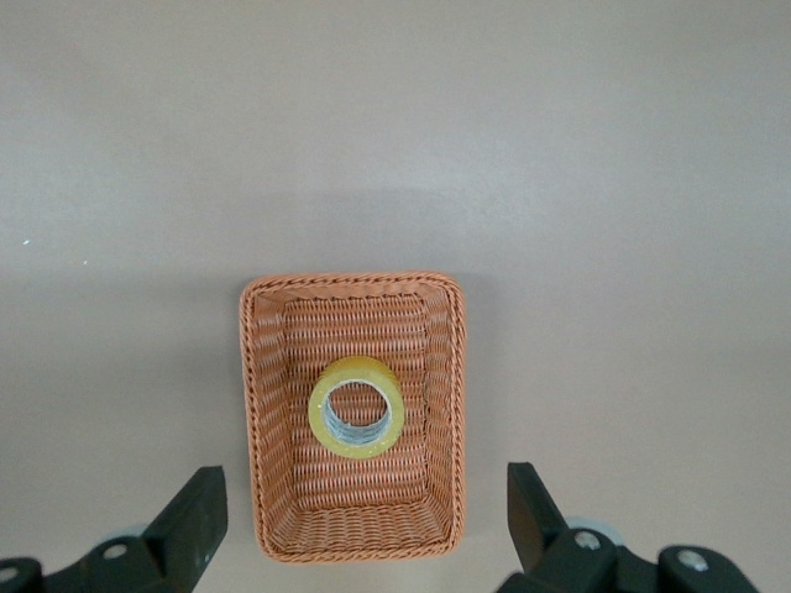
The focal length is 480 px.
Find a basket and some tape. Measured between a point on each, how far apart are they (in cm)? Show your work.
Basket: pixel (325, 507), depth ≈ 60.8 cm
Tape: pixel (352, 441), depth ≈ 55.8 cm
Offset across the image ≈ 10.7 cm
Depth offset = 60.8 - 55.8 = 5.0 cm
Total distance = sqrt(offset across the image^2 + depth offset^2) = sqrt(10.7^2 + 5.0^2) = 11.8 cm
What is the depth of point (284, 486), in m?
0.585
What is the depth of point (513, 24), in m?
0.536
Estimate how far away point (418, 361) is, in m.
0.585
